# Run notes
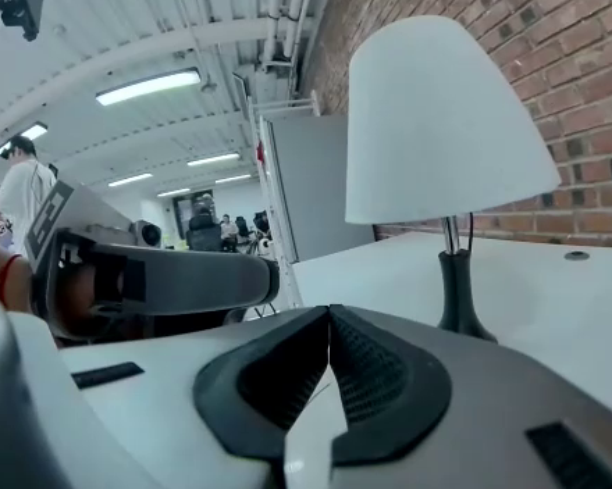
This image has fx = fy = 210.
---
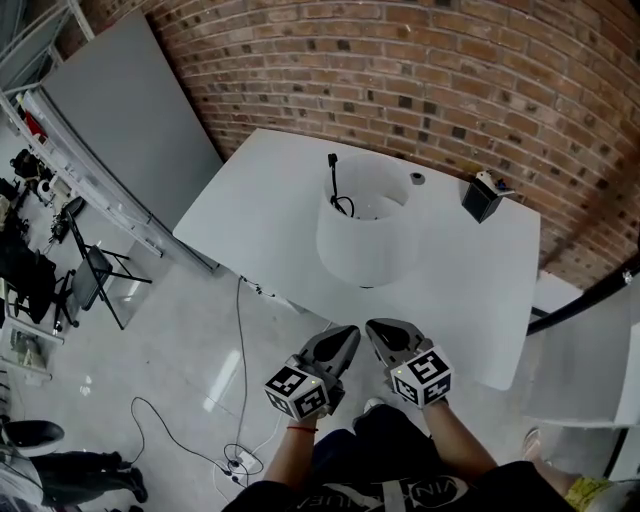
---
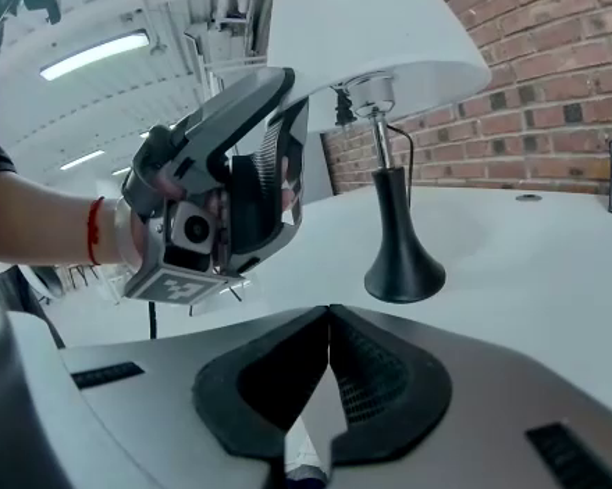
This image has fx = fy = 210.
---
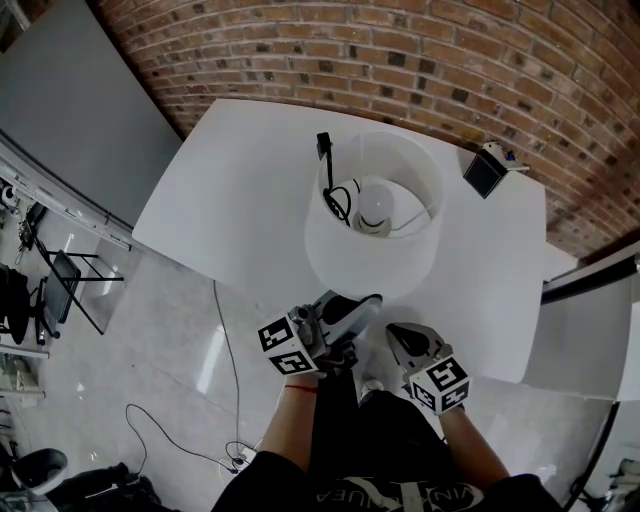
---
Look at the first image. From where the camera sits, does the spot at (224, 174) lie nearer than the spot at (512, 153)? Nope
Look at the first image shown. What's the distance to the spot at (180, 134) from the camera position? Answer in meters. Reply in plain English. The camera is 3.406 m from the spot at (180, 134).
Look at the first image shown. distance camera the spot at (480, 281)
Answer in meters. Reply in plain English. The depth is 0.355 m.
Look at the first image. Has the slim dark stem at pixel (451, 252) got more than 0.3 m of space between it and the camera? Nope
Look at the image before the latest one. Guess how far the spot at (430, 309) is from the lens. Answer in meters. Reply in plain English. It's about 0.192 m away.
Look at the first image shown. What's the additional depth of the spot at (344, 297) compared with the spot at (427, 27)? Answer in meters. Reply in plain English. by 0.399 m
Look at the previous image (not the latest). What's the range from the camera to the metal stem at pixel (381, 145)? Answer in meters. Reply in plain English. That's 0.187 m.
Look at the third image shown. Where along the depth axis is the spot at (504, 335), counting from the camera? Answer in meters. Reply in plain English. Approximately 0.128 m.
